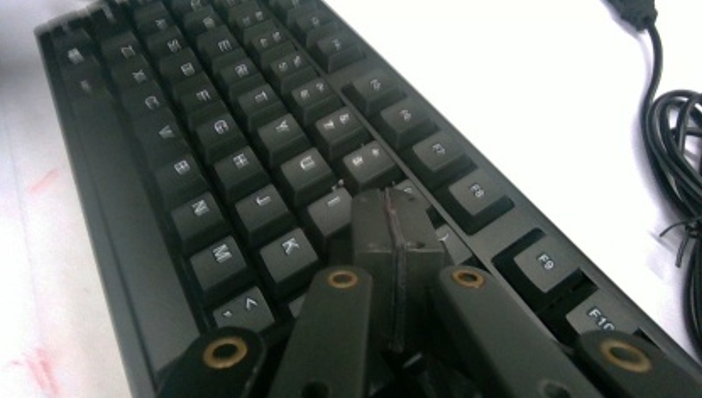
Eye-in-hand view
- which nearer the spot at pixel column 569, row 165 or the keyboard located at column 227, row 166: The keyboard located at column 227, row 166
- viewer distance to the spot at pixel column 521, row 166: 15 cm
- larger camera distance the spot at pixel column 322, row 339 or the spot at pixel column 168, row 259: The spot at pixel column 168, row 259
- the spot at pixel column 126, row 237 observed depth: 12 cm
